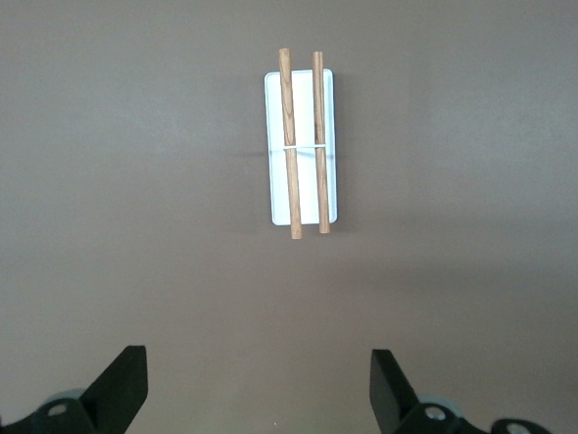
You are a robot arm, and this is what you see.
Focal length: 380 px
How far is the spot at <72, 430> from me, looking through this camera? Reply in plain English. From the viewpoint of this photo, the spot at <72, 430> is 3.7 in away.
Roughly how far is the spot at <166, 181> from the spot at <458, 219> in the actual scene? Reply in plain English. The straight-line distance between the spot at <166, 181> and the spot at <458, 219> is 19.2 in.
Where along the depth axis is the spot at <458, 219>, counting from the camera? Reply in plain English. Looking through the camera, the spot at <458, 219> is about 24.6 in away.
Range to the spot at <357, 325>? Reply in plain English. From the look of it, the spot at <357, 325> is 25.7 in from the camera.
